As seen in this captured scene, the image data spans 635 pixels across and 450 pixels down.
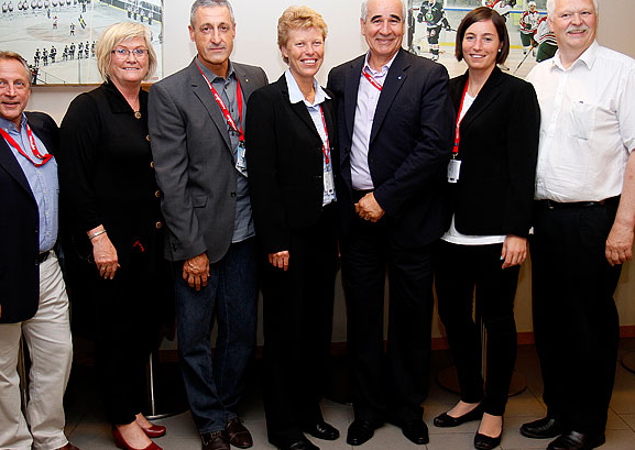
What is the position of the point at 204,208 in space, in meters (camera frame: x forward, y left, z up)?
(2.74, 0.46, 0.07)

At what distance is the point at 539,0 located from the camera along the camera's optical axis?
395 cm

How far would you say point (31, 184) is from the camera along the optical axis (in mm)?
2588

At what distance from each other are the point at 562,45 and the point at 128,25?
1.78 m

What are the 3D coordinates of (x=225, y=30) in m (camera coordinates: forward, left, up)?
(2.74, 0.37, 0.79)

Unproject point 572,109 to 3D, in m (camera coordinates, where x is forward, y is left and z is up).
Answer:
(2.76, -1.02, 0.46)

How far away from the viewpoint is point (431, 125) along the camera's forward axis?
2765 millimetres

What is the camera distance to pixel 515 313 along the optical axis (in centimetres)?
431

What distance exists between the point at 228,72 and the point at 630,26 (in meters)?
2.62

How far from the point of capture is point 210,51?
273 centimetres

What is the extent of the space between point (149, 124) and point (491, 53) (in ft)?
4.67

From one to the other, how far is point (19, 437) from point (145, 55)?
163 centimetres

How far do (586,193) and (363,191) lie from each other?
890 mm

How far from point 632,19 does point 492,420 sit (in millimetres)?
2626

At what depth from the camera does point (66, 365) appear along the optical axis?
2783 mm

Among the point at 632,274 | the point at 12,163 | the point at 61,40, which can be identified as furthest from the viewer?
the point at 632,274

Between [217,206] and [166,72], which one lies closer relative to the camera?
[217,206]

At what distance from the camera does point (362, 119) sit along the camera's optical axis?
2884 millimetres

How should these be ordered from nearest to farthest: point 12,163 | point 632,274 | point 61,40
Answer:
point 12,163
point 61,40
point 632,274

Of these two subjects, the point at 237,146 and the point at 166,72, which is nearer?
the point at 237,146

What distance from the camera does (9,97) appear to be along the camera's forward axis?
8.34 ft

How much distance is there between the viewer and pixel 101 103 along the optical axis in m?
2.72

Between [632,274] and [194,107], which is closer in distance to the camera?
[194,107]
